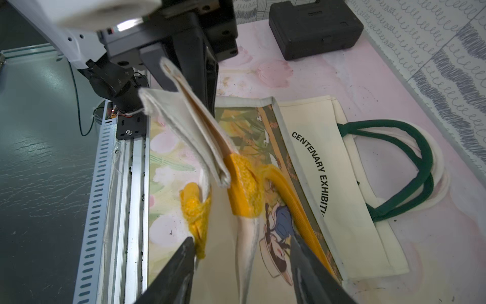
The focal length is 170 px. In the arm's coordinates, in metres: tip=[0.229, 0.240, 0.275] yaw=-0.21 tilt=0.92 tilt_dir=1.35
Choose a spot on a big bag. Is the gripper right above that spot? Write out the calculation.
Big bag: pixel (342, 171)
Spot straight below the gripper: (238, 241)
Error right in the image ≈ 0.228 m
Error up in the image ≈ 0.131 m
Image right, in the arm's axes = (cos(yaw), sin(yaw)) = (cos(-0.21), sin(-0.21)) = (0.978, -0.208)
Image up, in the arm's axes = (-sin(yaw), cos(yaw)) = (0.208, 0.978)
Move = error right * image right + error up * image up = 0.228 * (0.978, -0.208) + 0.131 * (0.208, 0.978) = (0.250, 0.081) m
Target = tip + move = (0.229, 0.240) + (0.250, 0.081) = (0.479, 0.321) m
Length of the move = sqrt(0.250^2 + 0.081^2) = 0.263 m
Lined up (within 0.02 m)? 0.263 >= 0.02, so no
